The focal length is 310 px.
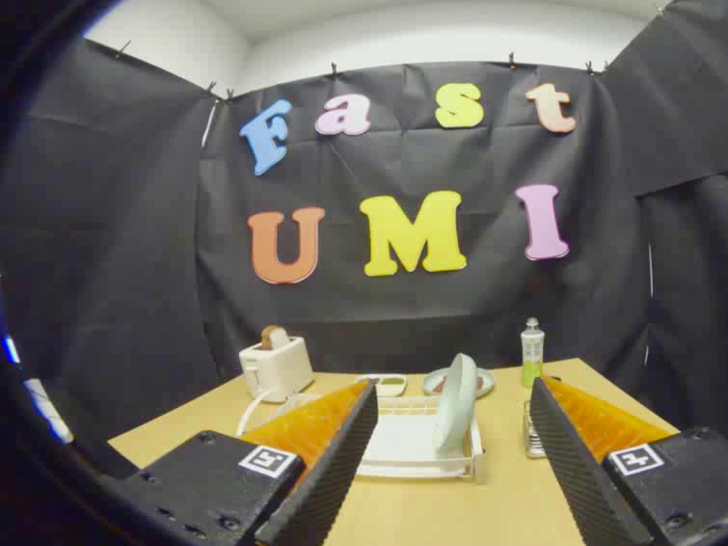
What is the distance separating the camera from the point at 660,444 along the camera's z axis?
0.04m

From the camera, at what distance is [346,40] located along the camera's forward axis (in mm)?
1128

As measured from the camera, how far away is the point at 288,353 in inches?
32.71

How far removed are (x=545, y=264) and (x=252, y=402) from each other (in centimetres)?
103.5

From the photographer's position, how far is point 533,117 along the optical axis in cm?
91.1

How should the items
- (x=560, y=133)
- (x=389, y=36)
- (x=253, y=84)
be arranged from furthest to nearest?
(x=253, y=84) → (x=389, y=36) → (x=560, y=133)

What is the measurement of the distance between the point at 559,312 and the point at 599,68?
4.286ft

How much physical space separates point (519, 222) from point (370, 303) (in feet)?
1.96

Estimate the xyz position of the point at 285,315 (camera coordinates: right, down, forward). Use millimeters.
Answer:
(-301, 181, 1135)

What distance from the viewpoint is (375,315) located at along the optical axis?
3.469 ft

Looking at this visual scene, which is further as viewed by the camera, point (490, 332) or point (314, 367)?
point (314, 367)

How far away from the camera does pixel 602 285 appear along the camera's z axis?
33.19 inches

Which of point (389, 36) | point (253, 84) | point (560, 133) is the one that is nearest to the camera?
point (560, 133)

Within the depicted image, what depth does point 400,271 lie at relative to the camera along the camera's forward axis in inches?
40.87

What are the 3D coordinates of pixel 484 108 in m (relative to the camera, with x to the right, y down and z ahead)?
(0.413, -0.727, 0.963)

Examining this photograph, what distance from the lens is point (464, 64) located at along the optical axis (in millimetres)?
977

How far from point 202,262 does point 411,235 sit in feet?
2.88

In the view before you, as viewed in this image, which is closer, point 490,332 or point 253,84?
point 490,332

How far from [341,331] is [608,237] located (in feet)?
3.38

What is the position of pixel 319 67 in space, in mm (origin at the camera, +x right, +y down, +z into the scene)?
(-305, -1079, 1145)

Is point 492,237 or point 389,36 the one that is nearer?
point 492,237

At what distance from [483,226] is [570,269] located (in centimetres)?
35.3

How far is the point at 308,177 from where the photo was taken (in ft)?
3.67
